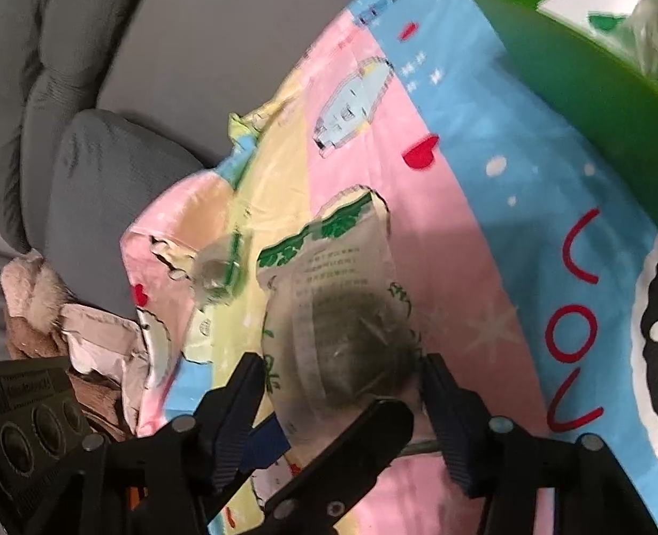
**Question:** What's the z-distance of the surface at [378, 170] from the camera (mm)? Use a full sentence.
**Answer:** In camera coordinates, the surface at [378, 170] has a depth of 219 mm.

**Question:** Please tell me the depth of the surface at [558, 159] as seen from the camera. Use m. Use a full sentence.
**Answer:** In this image, the depth of the surface at [558, 159] is roughly 0.116 m.

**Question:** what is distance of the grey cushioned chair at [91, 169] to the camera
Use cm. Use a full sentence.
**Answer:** The camera sees the grey cushioned chair at [91, 169] at a depth of 40.7 cm.

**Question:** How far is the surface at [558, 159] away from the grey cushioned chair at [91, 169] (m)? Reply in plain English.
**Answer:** Straight-line distance, the surface at [558, 159] to the grey cushioned chair at [91, 169]: 0.575 m.

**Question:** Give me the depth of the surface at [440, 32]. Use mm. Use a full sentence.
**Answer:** In this image, the depth of the surface at [440, 32] is roughly 207 mm.

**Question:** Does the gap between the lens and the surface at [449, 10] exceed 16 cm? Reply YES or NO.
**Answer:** YES.

